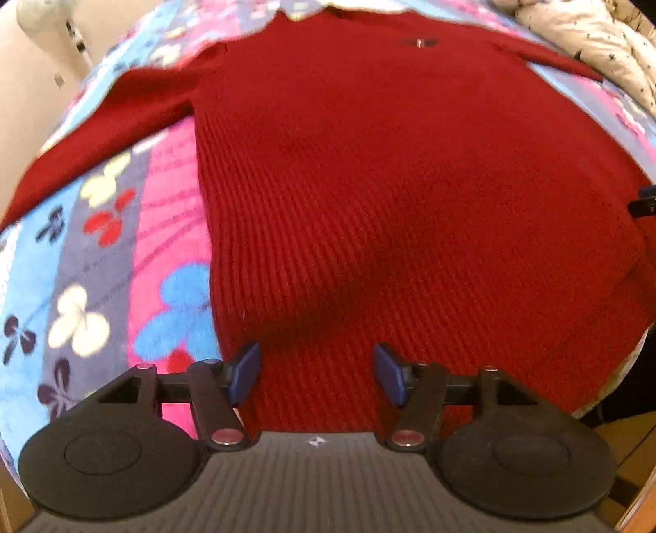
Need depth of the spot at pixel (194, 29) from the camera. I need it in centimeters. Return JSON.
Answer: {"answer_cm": 49.7}
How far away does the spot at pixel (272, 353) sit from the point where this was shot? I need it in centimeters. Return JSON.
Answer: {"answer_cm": 14.4}
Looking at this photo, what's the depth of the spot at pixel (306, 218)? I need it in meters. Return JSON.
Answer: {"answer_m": 0.182}
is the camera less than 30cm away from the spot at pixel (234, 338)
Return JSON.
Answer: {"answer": true}
